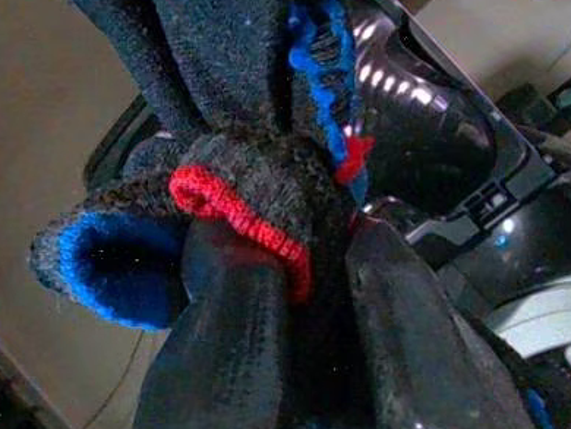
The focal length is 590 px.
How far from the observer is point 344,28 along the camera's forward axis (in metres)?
0.091

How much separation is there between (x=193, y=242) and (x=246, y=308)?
0.073 ft

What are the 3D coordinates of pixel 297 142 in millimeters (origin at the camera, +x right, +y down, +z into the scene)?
(2, -12, 95)

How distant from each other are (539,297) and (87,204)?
67.4cm

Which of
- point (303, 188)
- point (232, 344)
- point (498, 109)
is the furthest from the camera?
point (498, 109)

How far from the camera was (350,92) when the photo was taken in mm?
95

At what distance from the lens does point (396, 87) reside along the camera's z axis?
632 mm

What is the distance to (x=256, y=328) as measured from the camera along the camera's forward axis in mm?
67

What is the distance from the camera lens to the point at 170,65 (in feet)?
0.365

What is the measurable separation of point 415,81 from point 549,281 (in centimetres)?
26.9

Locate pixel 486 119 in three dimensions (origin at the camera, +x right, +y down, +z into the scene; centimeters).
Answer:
(21.8, -10.4, 64.5)

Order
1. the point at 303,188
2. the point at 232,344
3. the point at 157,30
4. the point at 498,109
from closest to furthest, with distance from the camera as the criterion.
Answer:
1. the point at 232,344
2. the point at 303,188
3. the point at 157,30
4. the point at 498,109

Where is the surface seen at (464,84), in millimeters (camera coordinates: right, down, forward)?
(192, -140, 635)

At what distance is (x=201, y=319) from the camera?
2.70 inches

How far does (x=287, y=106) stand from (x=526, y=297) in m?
0.671

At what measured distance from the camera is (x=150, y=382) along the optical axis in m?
0.067

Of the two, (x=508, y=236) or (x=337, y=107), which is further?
(x=508, y=236)

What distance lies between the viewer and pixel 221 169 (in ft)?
0.295

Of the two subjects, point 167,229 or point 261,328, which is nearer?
point 261,328

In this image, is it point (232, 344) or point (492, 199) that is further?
point (492, 199)

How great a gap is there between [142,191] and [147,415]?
44 mm

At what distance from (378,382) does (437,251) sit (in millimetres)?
658

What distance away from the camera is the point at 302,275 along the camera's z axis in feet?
0.265
